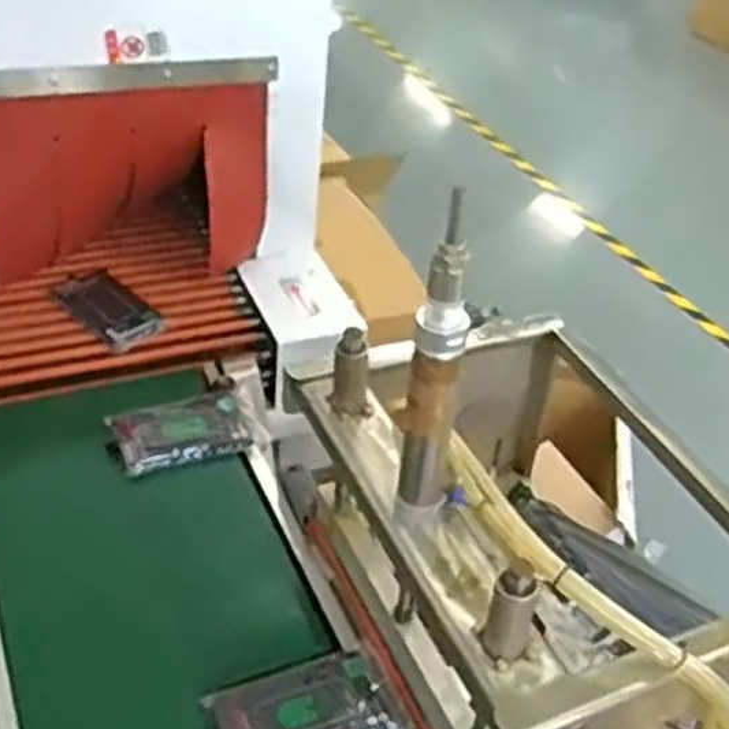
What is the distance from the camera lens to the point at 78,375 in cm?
113.0

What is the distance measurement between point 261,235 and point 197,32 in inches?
10.86

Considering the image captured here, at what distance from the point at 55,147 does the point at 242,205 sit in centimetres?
23.5

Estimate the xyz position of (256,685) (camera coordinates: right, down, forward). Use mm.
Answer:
(-88, 264, 804)

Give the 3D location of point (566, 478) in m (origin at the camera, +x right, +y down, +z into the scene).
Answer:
(0.352, 0.197, 1.673)

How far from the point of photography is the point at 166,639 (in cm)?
87.6

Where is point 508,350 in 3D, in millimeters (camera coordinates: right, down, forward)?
(141, -13, 951)

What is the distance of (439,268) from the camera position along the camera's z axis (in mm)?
593

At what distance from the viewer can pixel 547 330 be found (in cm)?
90.6

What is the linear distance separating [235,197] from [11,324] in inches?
12.12

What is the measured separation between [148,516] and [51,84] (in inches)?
18.83

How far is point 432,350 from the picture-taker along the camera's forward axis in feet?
2.03

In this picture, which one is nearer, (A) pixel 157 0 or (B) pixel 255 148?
(A) pixel 157 0

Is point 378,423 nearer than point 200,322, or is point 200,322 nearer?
point 378,423

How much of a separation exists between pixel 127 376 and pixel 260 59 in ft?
1.30

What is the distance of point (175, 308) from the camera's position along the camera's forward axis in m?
1.24

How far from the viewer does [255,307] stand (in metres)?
1.25

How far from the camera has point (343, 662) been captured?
2.712 ft

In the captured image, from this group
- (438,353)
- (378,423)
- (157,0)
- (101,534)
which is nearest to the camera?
(438,353)

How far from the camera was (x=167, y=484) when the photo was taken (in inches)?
39.34

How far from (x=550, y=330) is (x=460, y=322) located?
0.32 meters

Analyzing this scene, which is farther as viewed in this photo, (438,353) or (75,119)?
(75,119)

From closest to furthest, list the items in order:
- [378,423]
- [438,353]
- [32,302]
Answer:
[438,353], [378,423], [32,302]
